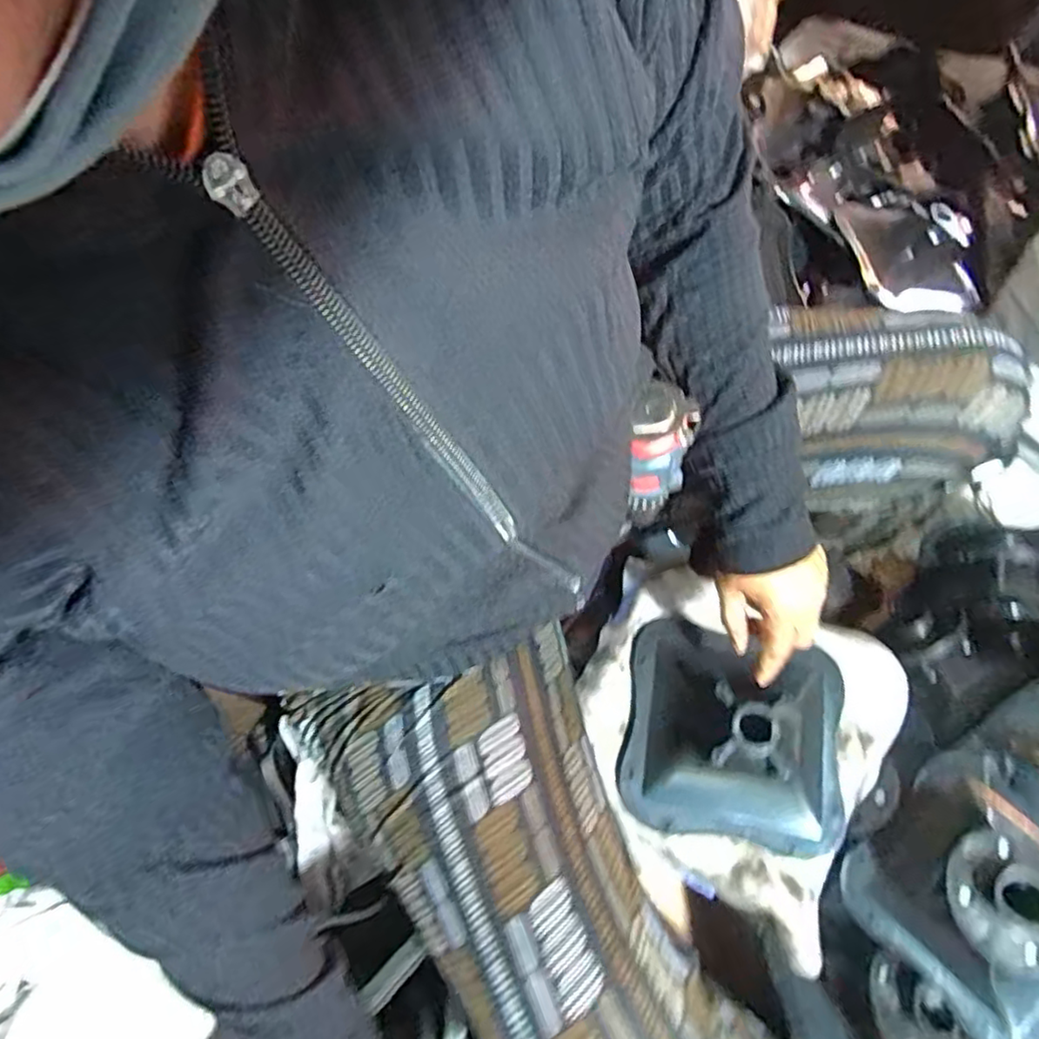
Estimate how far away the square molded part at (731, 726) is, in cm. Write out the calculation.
Endpoints: (681, 616), (681, 834)
Actual span ≈ 18.5 cm
Apparent span = 834 − 616 = 218 px
Focal length ≈ 640 px
Distance = focal length × actual span / apparent span = 640 × 18.5 / 218 = 54.3 cm
